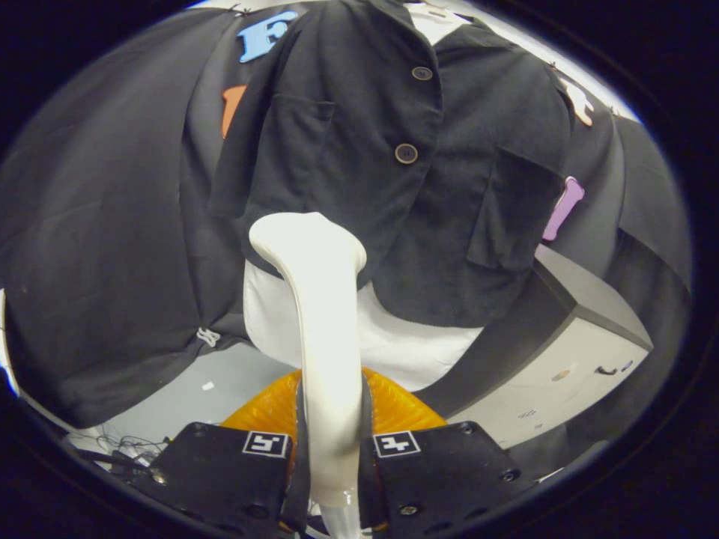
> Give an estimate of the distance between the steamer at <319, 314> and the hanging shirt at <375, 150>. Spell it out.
eighteen centimetres
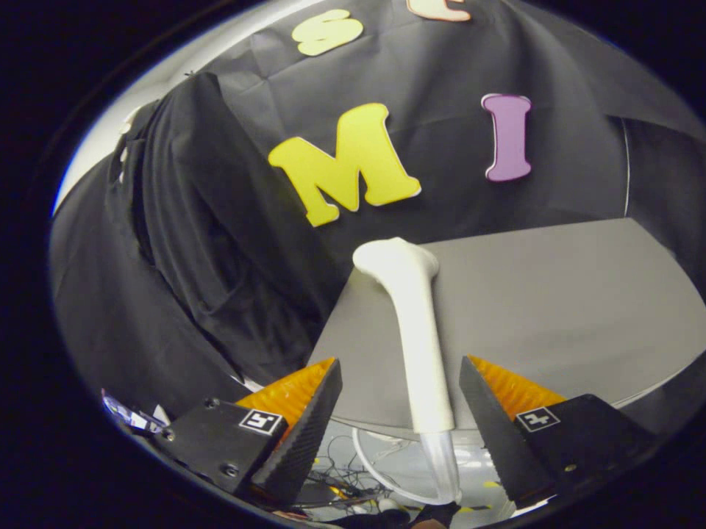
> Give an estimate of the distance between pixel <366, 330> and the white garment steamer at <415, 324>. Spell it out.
nine centimetres
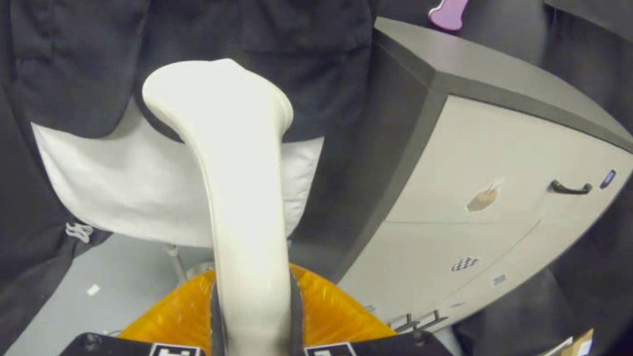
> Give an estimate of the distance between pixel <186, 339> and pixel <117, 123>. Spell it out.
twenty-four centimetres
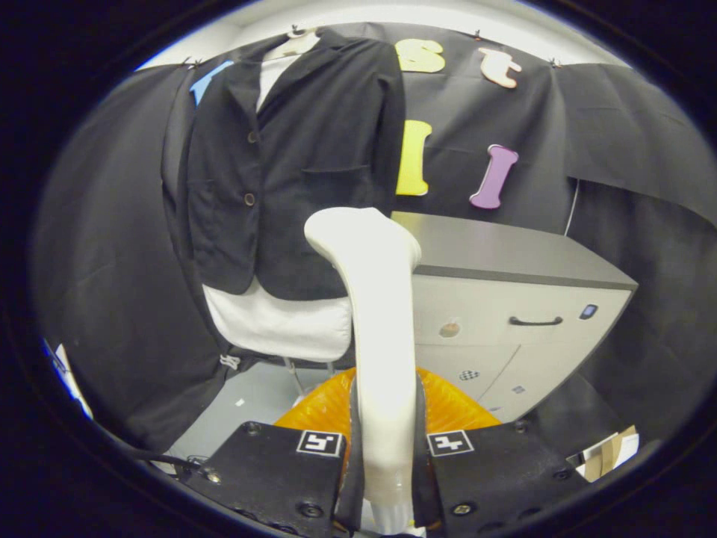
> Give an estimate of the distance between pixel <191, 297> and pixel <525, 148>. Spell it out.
one hundred forty-two centimetres
